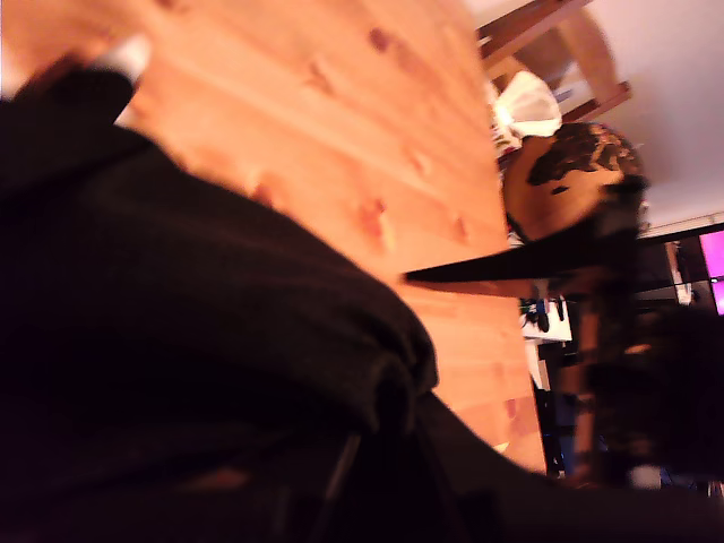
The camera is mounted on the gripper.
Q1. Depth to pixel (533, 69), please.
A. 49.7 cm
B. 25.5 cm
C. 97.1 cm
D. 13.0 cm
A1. C. 97.1 cm

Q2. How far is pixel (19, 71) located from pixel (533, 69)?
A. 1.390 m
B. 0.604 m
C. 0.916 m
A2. C. 0.916 m

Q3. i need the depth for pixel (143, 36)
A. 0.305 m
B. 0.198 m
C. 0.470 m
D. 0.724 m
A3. A. 0.305 m

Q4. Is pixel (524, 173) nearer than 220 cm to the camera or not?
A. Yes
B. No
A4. A. Yes

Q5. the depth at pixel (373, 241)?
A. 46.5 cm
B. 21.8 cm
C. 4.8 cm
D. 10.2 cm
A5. A. 46.5 cm

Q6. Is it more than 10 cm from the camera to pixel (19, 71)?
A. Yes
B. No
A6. A. Yes

